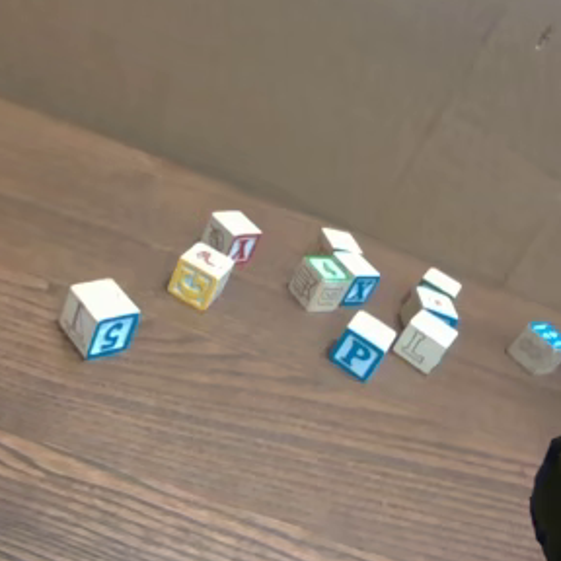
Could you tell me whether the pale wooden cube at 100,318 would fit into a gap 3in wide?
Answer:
yes
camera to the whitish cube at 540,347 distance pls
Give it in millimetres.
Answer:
It's about 512mm away.
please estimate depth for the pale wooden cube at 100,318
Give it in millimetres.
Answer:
The camera is 340mm from the pale wooden cube at 100,318.
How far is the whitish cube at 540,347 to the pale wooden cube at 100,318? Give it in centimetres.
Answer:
Around 37.7cm, point to point.
